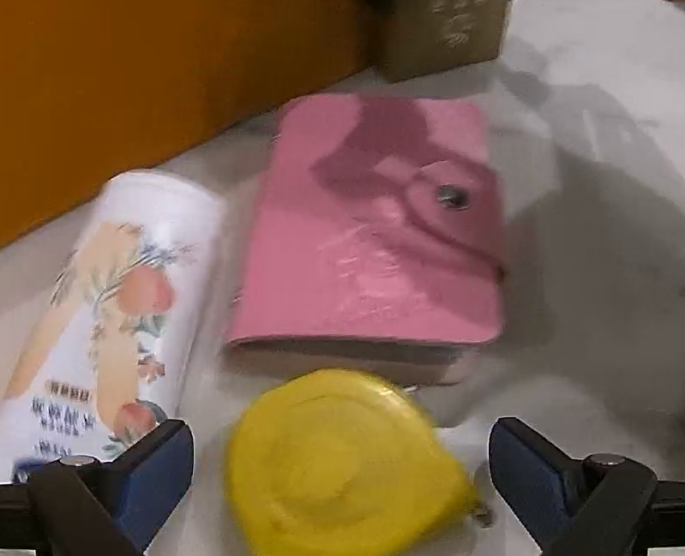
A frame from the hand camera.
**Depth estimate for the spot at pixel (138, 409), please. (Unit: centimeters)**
Somewhere near 15.3 centimeters.

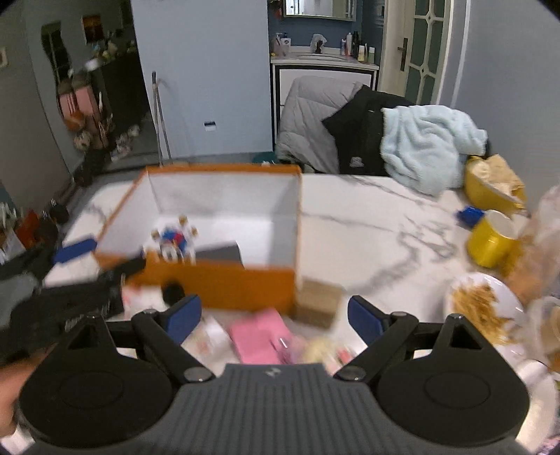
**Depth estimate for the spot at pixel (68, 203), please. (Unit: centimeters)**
Somewhere near 181.1 centimeters.

